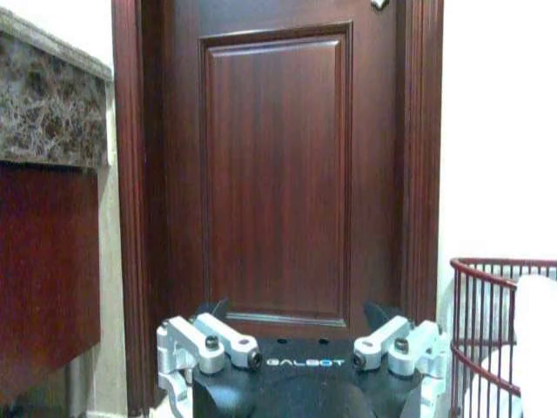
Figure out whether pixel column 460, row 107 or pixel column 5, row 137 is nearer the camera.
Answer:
pixel column 5, row 137
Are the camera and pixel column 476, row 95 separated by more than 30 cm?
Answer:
Yes.
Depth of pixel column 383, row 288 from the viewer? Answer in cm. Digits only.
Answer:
77.0
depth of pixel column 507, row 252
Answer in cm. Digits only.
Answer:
61.4
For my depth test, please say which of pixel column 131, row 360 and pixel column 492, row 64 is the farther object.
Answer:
pixel column 131, row 360
